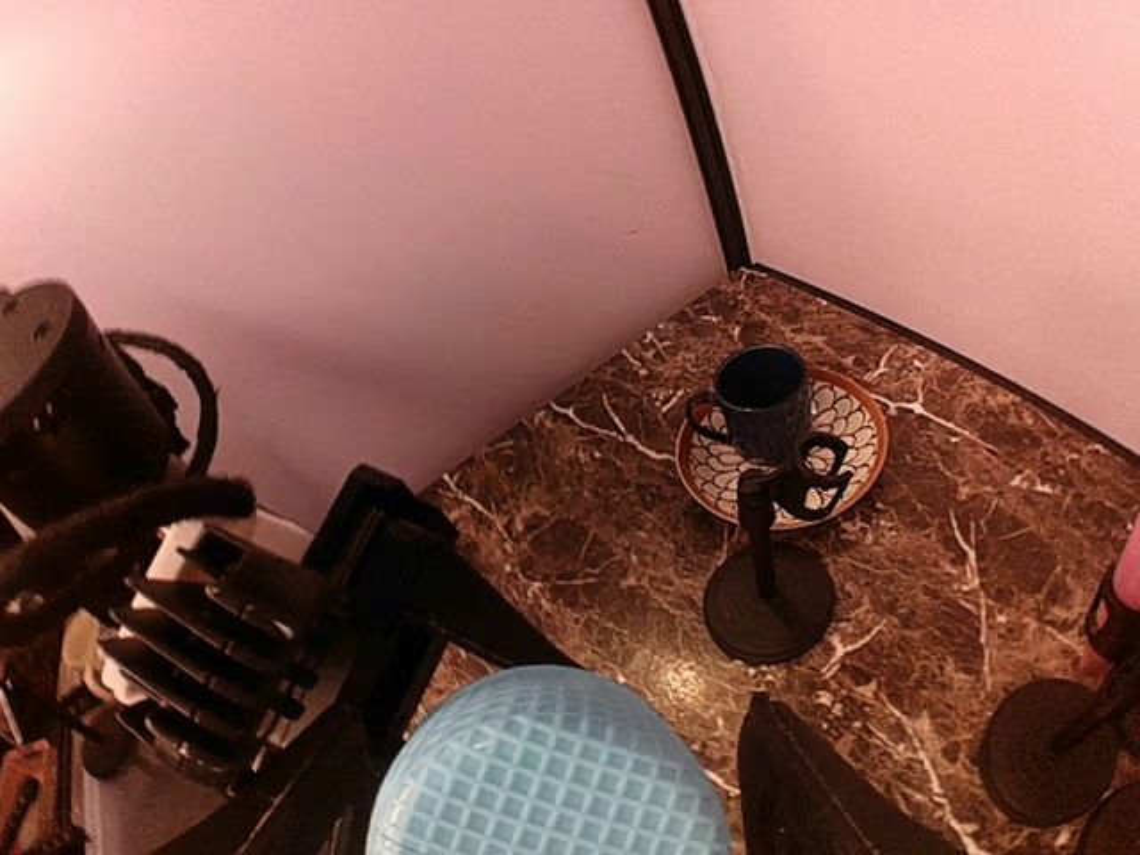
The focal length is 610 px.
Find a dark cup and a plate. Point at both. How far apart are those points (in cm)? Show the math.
Dark cup: at (761, 390), depth ≈ 58.0 cm
Plate: at (845, 410), depth ≈ 56.1 cm
Difference in the image plane ≈ 8.7 cm
Depth difference = 58.0 − 56.1 = 1.9 cm
Distance = √(difference in the image plane² + depth difference²) = √(8.7² + 1.9²) = 8.9 cm
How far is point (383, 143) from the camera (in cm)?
58.1
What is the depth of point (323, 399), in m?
0.68
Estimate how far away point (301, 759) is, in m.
0.08
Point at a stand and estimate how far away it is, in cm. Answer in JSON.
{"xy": [770, 597], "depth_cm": 46.0}
